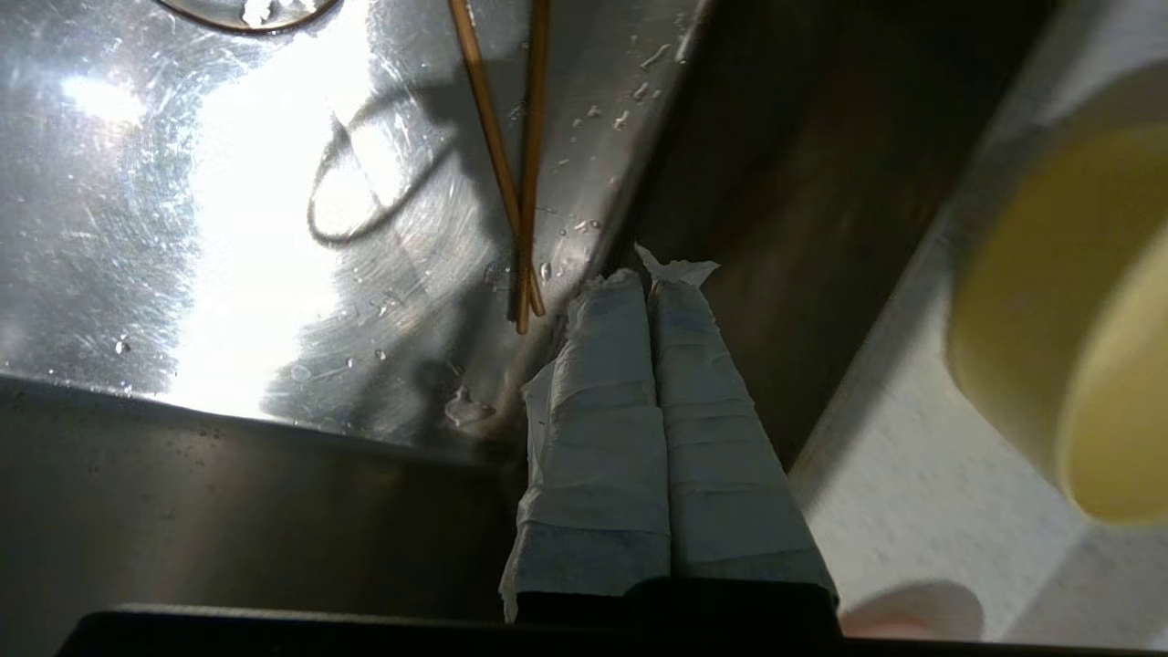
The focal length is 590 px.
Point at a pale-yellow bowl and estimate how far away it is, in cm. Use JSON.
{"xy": [1068, 320], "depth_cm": 15.0}
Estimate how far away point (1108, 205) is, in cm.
15.0
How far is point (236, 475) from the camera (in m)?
0.314
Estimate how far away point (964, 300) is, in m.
0.185
